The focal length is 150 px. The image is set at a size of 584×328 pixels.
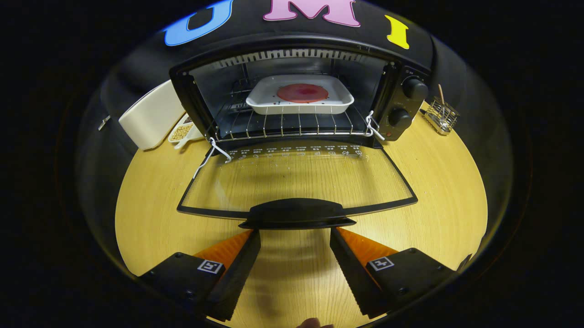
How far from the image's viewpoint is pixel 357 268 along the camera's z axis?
0.225 ft

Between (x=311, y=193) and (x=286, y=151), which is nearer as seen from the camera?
(x=311, y=193)

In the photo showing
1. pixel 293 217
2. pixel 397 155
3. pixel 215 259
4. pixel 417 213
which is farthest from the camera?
pixel 397 155

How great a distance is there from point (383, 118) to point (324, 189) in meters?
0.152

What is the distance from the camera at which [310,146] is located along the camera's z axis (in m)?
0.240

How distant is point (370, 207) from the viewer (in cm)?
15.7

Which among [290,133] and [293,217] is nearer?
[293,217]

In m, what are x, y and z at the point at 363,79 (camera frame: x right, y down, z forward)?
(0.110, -0.171, 0.182)

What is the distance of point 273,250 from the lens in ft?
0.536

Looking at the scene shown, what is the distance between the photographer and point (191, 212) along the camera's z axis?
0.174 metres

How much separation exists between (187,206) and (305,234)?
0.185 meters

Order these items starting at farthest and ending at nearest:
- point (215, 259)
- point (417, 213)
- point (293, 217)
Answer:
point (417, 213) → point (293, 217) → point (215, 259)

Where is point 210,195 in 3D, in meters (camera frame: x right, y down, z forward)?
(-0.131, 0.044, 0.199)

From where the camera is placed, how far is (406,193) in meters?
0.194

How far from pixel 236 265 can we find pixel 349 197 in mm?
171

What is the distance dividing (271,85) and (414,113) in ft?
0.839

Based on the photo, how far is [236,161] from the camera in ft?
0.750

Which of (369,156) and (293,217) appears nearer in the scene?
(293,217)

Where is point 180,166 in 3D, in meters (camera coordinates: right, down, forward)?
(-0.226, -0.007, 0.229)

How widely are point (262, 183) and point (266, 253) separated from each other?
11.3cm

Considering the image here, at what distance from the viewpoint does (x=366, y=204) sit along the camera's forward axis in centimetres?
19.1

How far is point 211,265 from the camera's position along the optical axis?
0.201 feet

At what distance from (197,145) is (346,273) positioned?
326 mm
